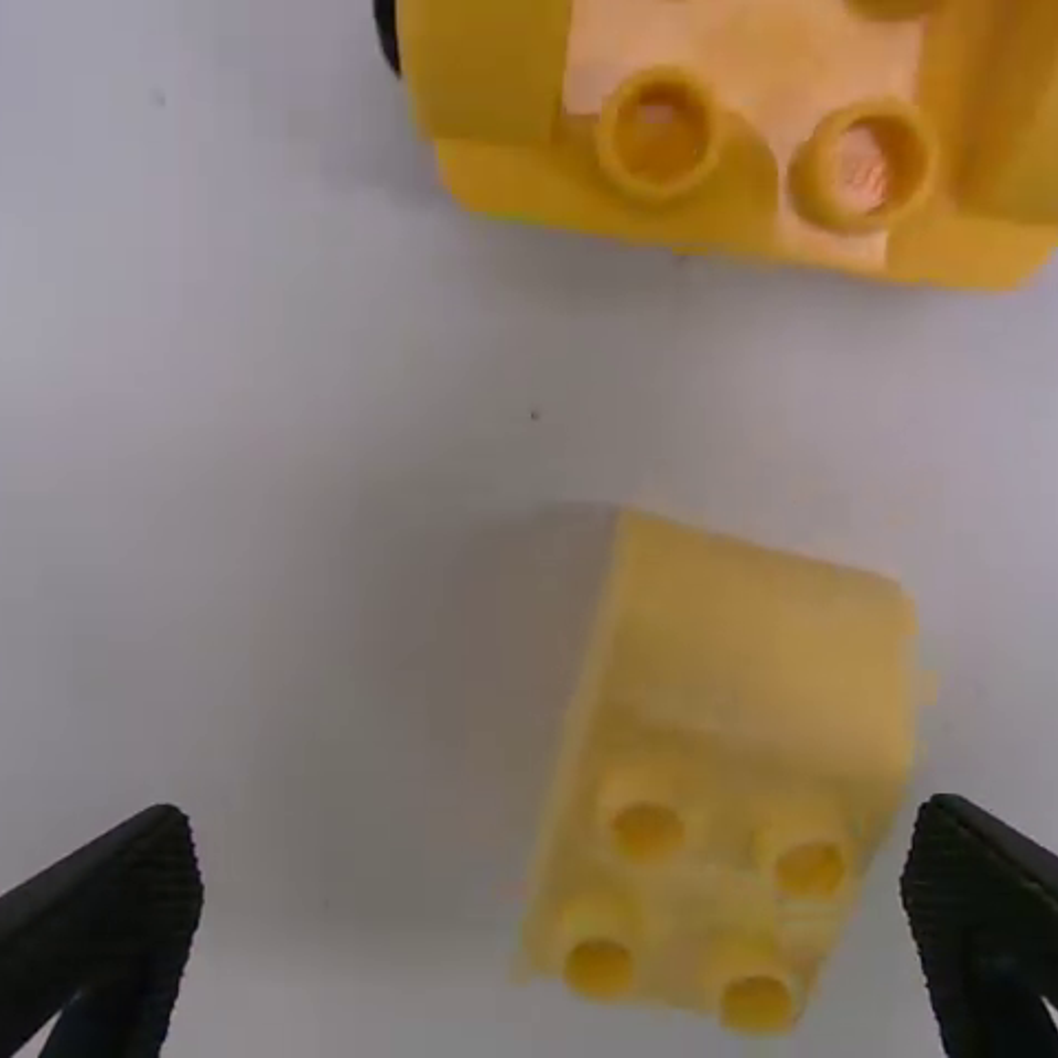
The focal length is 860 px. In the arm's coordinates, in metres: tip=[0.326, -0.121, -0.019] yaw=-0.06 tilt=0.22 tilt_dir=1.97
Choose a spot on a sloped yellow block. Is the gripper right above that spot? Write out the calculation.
Sloped yellow block: pixel (730, 730)
Going straight down, the gripper lands at: (554, 849)
Gap right in the image: about 0.018 m
Gap up in the image: about 0.020 m
Image right, in the arm's axes = (cos(yaw), sin(yaw)) = (cos(-0.06), sin(-0.06)) = (0.998, -0.060)
Image up, in the arm's axes = (-sin(yaw), cos(yaw)) = (0.060, 0.998)
Move = gap right * image right + gap up * image up = 0.018 * (0.998, -0.060) + 0.020 * (0.060, 0.998) = (0.019, 0.019) m
Target = tip + move = (0.326, -0.121) + (0.019, 0.019) = (0.345, -0.102) m
Distance to move = sqrt(0.019^2 + 0.019^2) = 0.027 m
Lined up (within 0.02 m)? 0.027 >= 0.02, so no
